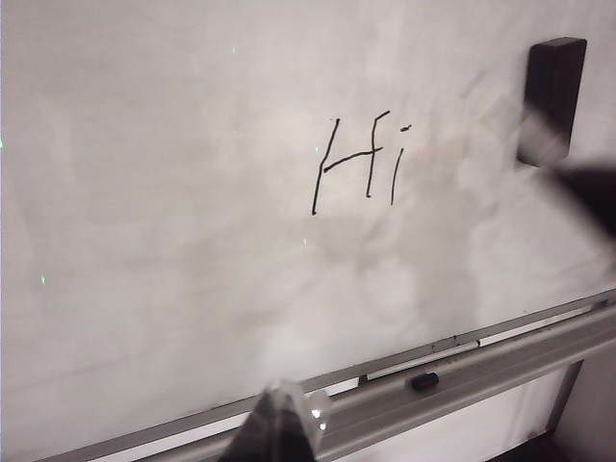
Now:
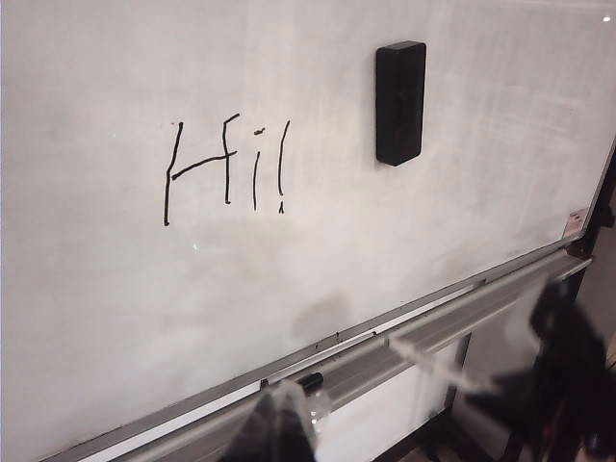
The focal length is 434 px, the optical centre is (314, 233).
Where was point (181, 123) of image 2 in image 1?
[338, 119]
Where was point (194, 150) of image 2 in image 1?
[346, 145]
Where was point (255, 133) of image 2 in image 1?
[401, 130]
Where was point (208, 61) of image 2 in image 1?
[368, 60]
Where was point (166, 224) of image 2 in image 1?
[313, 214]
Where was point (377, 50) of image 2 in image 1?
[532, 47]
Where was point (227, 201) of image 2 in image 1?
[368, 195]
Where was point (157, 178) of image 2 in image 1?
[311, 170]
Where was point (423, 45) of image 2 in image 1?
[584, 41]
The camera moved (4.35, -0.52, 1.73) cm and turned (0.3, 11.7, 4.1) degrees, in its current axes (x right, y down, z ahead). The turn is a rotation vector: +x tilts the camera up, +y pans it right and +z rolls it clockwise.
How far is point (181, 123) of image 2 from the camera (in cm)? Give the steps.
In image 1: (338, 119)
Lens distortion: small
Without the rotation = (338, 119) rotated by (-0.3, -11.7, -4.1) degrees = (241, 122)
Shift in x = 241 - 181 = 60 px
Pixels from centre = 241 - 314 = -73 px
Depth = (focal length * move right - pixels from centre * move ahead) / shift = (434 * 4.35 - (-73) * 1.73) / 60 = (1887.9 - (-126.29)) / 60 = 2014.19 / 60 = 33.6 cm
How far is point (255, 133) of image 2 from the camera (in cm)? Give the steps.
In image 1: (401, 130)
Lens distortion: small
Without the rotation = (401, 130) rotated by (-0.3, -11.7, -4.1) degrees = (304, 132)
Shift in x = 304 - 255 = 49 px
Pixels from centre = 304 - 314 = -10 px
Depth = (focal length * move right - pixels from centre * move ahead) / shift = (434 * 4.35 - (-10) * 1.73) / 49 = (1887.9 - (-17.3)) / 49 = 1905.2 / 49 = 38.9 cm
